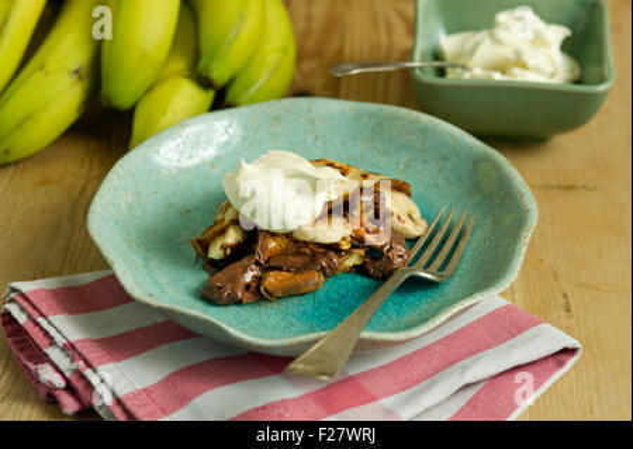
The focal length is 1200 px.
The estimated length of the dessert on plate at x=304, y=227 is 4.5 inches.
